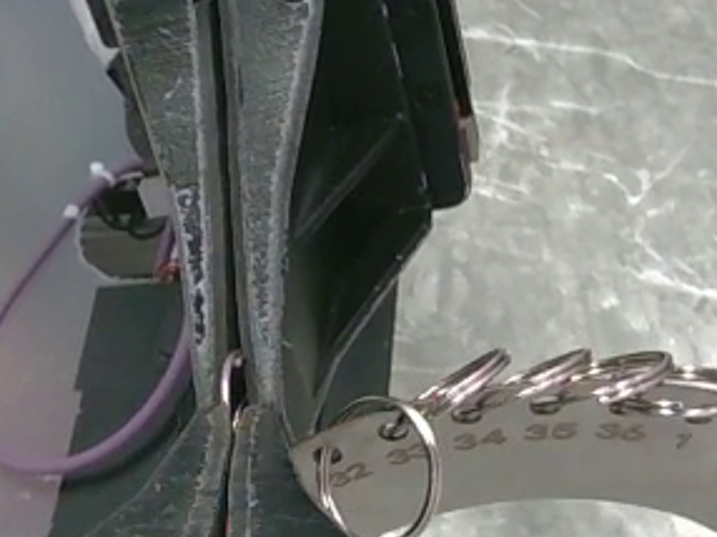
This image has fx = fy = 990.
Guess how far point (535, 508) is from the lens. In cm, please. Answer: About 43.0 centimetres
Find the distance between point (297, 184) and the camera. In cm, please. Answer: About 17.3 centimetres
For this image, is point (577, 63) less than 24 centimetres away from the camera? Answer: No
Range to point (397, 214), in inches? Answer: About 8.3 inches
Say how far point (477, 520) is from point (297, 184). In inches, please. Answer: About 11.5 inches
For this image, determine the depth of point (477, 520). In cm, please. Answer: About 43.1 centimetres
